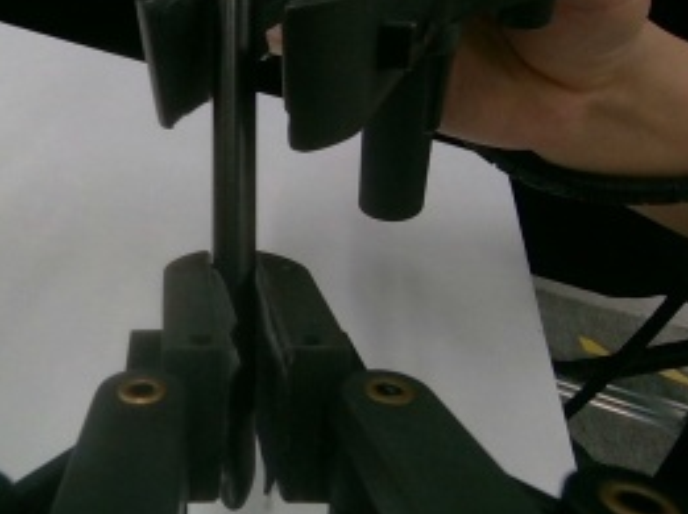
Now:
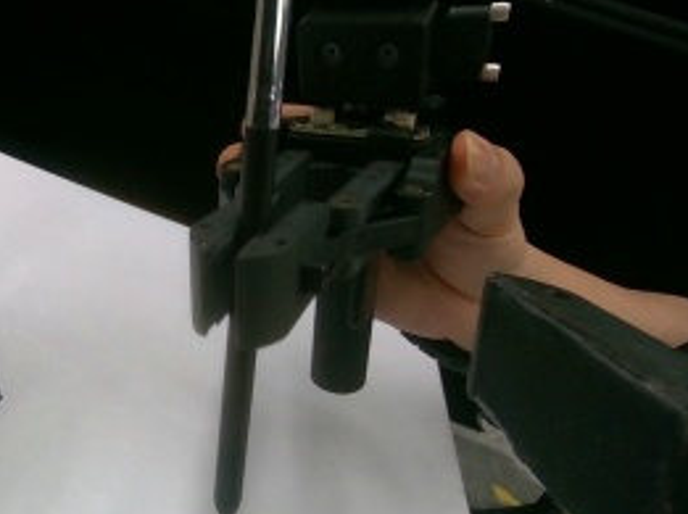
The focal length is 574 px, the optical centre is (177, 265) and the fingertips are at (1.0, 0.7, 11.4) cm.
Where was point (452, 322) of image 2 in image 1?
[547, 124]
